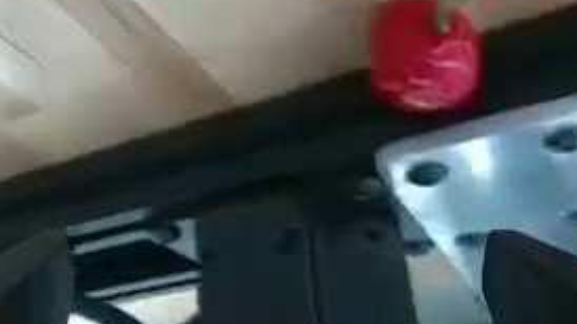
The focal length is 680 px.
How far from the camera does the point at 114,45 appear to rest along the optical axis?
0.485 feet

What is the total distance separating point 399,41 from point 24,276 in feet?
0.29

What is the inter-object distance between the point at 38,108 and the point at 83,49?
2.8 cm

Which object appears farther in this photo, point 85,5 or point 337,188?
point 337,188

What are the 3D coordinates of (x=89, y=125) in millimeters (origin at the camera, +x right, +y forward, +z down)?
(-52, 177, -10)

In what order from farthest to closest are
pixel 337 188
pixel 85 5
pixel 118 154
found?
pixel 118 154 → pixel 337 188 → pixel 85 5

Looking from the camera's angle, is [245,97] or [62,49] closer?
[62,49]

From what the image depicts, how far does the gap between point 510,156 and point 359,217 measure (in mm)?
36

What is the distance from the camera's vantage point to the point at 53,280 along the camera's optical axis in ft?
0.31

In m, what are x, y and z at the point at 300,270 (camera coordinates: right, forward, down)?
(0.002, 0.149, 0.023)

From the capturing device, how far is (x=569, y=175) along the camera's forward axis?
0.552ft

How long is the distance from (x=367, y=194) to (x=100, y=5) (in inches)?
3.01

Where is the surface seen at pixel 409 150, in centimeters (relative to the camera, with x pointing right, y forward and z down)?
(2.6, 15.3, -0.3)

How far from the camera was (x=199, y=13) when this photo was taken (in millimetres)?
141

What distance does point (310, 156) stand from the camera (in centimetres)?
16.0

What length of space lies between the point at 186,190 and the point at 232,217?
18 millimetres

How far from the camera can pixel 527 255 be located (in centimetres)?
10.1

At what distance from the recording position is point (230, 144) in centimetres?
17.1

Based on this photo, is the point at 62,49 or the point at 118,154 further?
the point at 118,154

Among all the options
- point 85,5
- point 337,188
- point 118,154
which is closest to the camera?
point 85,5

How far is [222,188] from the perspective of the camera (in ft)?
0.55

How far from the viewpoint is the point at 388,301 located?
6.25 inches
